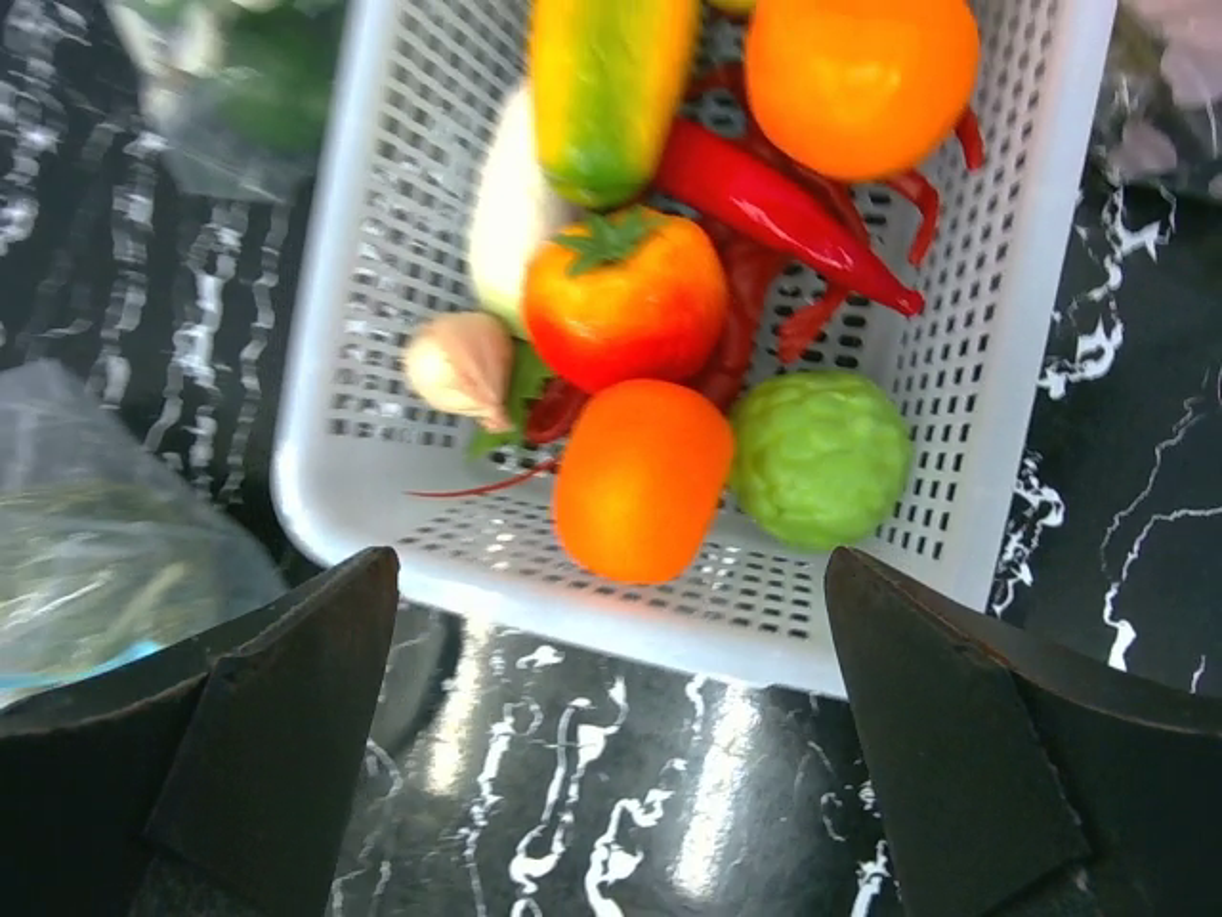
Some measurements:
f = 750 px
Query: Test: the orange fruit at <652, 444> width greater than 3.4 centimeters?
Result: yes
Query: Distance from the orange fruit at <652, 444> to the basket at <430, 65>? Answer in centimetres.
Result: 19.5
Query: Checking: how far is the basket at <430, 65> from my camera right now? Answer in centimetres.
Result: 31.4
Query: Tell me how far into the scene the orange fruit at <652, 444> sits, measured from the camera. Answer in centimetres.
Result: 25.4
